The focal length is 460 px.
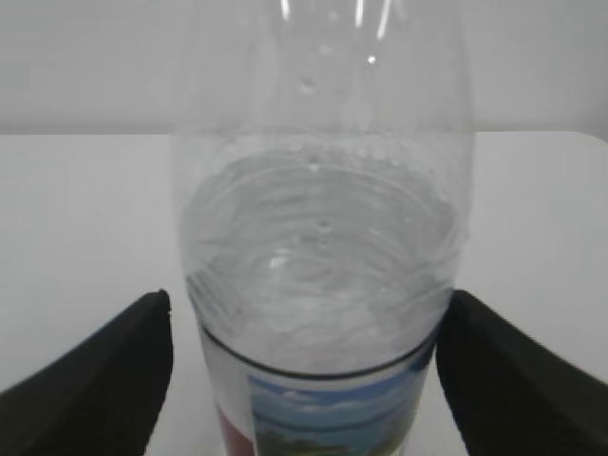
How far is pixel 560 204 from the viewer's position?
0.332 metres

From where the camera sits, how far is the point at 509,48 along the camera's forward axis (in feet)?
1.272

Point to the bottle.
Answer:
(323,257)

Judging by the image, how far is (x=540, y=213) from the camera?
32.4 centimetres

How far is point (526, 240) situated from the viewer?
30.3cm

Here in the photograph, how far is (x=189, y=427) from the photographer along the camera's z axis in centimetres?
20.8

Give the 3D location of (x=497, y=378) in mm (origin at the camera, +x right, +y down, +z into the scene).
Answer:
(35, 31, 86)

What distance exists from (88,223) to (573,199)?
338mm

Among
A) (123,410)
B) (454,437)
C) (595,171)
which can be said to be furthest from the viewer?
(595,171)

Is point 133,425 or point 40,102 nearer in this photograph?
point 133,425

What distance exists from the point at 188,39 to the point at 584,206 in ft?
1.062

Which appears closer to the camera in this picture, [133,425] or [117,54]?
[133,425]

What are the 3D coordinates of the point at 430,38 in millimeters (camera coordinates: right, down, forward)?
(101, -139, 379)

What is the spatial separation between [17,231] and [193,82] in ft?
0.585

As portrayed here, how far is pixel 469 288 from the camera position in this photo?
0.271 metres

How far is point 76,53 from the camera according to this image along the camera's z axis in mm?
385

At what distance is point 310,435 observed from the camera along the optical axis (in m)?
0.105

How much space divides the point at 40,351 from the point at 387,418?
204 mm
